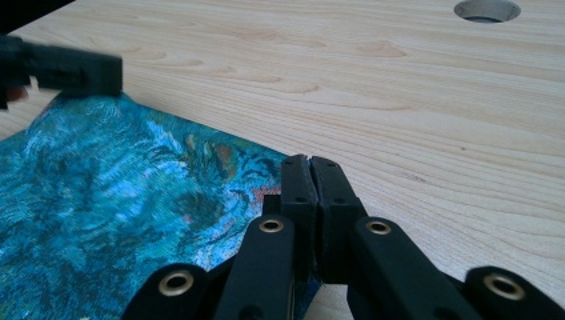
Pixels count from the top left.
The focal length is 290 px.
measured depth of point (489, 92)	18.7 cm.
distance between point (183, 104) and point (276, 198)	16.8 cm.
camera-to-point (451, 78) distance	20.2 cm.
